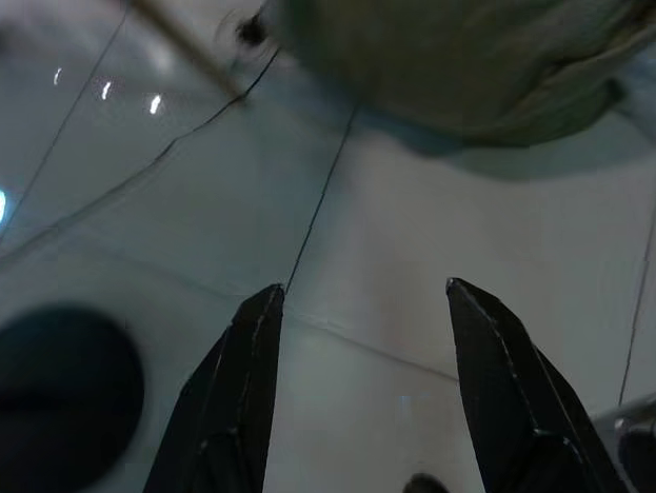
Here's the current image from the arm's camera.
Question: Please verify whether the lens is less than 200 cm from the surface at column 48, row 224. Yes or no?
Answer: Yes.

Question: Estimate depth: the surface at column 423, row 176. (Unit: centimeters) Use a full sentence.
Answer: The range from the camera to the surface at column 423, row 176 is 83.9 cm.

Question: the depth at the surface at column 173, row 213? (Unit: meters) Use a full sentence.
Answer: Measured from the camera, the surface at column 173, row 213 is 0.868 m away.

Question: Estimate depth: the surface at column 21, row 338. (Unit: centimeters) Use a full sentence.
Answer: From where the picture was taken, the surface at column 21, row 338 is about 84.2 cm away.

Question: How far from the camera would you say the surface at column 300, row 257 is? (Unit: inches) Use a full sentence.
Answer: Measured from the camera, the surface at column 300, row 257 is 32.2 in away.

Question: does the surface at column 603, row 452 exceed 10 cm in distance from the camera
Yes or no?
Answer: No.

